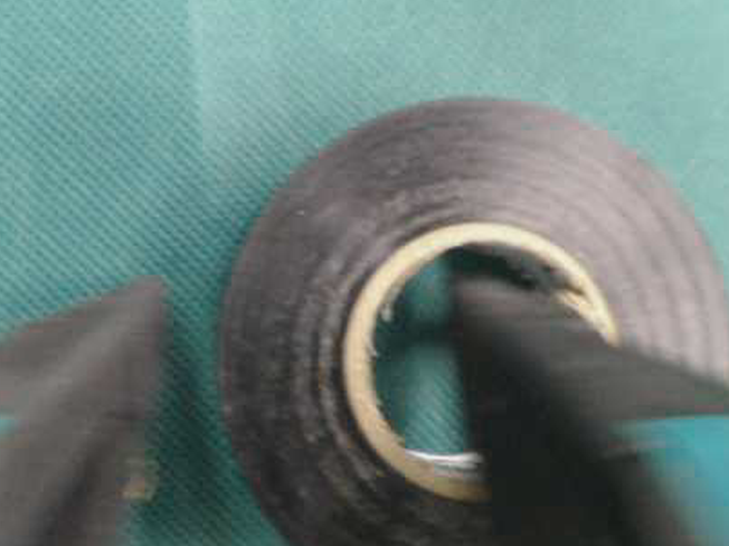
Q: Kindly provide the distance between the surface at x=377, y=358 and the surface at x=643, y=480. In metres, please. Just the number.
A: 0.08
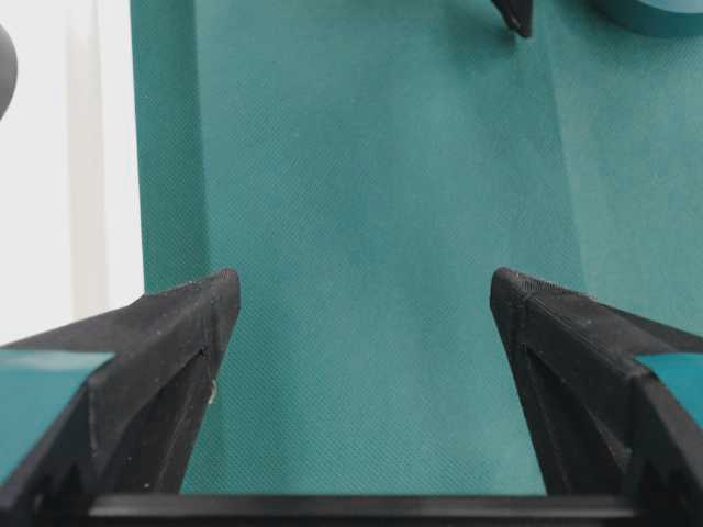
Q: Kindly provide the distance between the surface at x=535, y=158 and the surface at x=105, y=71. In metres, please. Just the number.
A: 0.15
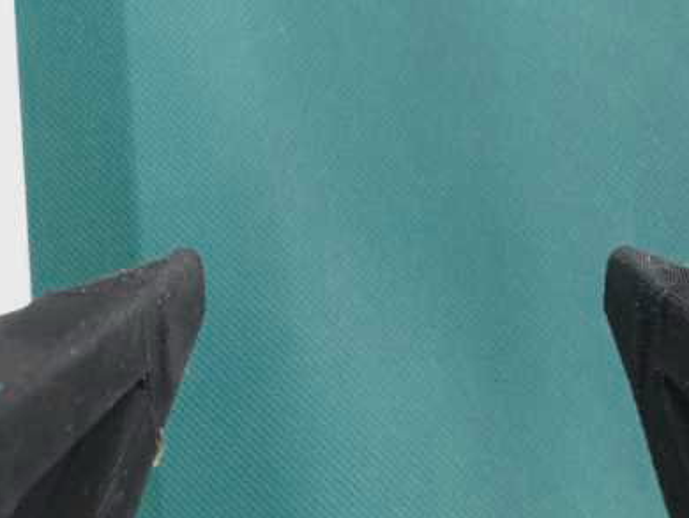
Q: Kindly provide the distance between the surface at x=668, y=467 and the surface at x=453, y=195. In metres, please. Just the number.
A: 0.12
